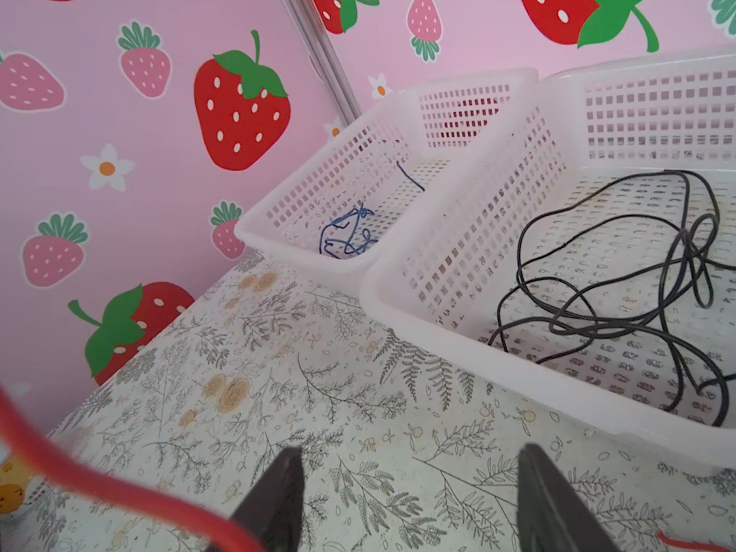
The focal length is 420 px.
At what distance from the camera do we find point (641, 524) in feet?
0.768

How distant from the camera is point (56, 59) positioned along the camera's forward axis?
0.574 metres

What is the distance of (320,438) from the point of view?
0.386 meters

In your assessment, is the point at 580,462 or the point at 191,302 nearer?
the point at 580,462

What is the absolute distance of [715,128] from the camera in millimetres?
349

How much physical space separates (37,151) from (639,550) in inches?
29.05

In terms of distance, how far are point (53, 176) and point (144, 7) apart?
0.257 metres

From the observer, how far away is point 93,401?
61.3 cm

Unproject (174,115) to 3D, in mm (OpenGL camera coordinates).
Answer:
(-297, 236, -671)

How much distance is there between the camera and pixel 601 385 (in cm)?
29.0

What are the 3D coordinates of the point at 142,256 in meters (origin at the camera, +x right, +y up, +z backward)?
(-0.344, 0.032, -0.690)

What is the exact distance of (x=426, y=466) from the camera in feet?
1.054

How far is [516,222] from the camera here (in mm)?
416

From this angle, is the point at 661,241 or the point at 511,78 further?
the point at 511,78

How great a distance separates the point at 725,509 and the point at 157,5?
31.90 inches

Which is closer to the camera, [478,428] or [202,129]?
[478,428]

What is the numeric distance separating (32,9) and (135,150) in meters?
0.189
